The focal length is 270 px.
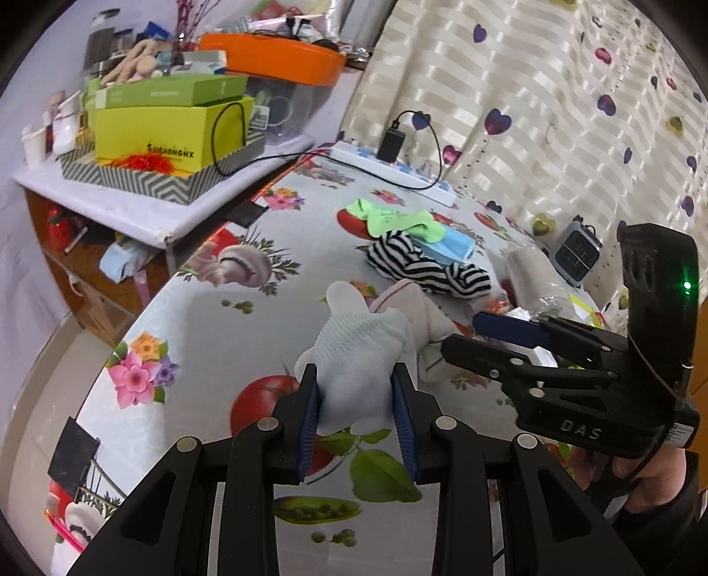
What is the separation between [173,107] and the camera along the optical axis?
0.226 meters

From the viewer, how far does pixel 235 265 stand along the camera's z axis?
0.219 meters

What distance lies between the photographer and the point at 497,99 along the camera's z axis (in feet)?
1.320

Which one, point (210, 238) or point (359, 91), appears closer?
point (210, 238)

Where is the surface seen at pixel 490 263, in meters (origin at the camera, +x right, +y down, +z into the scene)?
(0.214, -0.058, 0.383)

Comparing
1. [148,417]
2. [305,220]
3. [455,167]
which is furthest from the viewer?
[455,167]

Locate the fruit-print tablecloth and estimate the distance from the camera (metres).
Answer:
(212,336), 0.170 metres

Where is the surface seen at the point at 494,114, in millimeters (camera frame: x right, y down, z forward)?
(304, -399, 425)

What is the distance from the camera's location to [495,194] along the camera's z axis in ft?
1.887

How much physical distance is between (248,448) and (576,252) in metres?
0.701

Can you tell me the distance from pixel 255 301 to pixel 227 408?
0.288 feet

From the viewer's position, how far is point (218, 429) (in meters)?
0.133

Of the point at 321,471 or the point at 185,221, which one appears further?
the point at 185,221

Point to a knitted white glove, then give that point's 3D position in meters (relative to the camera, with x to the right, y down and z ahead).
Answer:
[358, 354], at (0.002, 0.021, 0.106)

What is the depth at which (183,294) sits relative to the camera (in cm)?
18.2

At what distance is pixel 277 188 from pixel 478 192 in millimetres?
499

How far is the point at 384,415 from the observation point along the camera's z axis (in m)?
0.111

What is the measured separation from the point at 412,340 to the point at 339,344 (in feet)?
0.130

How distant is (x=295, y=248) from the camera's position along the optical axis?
25.9 cm
